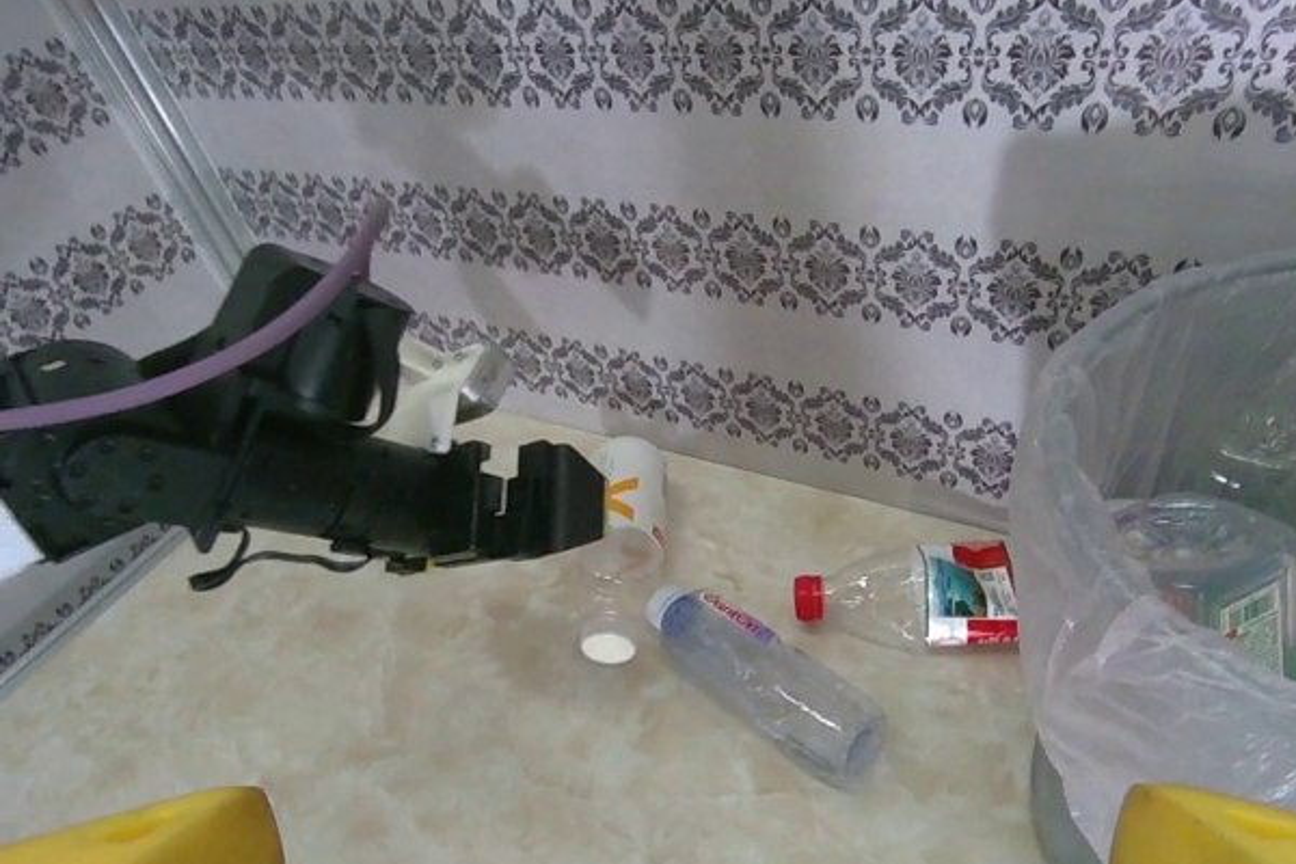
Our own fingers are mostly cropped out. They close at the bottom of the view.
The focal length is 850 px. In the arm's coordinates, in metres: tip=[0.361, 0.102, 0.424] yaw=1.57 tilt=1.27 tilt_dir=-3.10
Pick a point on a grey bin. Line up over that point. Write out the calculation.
Grey bin: pixel (1130, 400)
Spot straight below the gripper: below the image
Error right in the image: about 0.172 m
Error up in the image: about 0.259 m
Image right, in the arm's axes = (cos(yaw), sin(yaw)) = (cos(1.57), sin(1.57)) = (0.001, 1.000)
Image up, in the arm's axes = (-sin(yaw), cos(yaw)) = (-1.000, 0.001)
Move = error right * image right + error up * image up = 0.172 * (0.001, 1.000) + 0.259 * (-1.000, 0.001) = (-0.259, 0.172) m
New position = tip + move = (0.361, 0.102) + (-0.259, 0.172) = (0.102, 0.274) m
Length of the move = sqrt((-0.259)^2 + 0.172^2) = 0.311 m
Lined up before moving (within 0.02 m)? 0.311 >= 0.02, so no
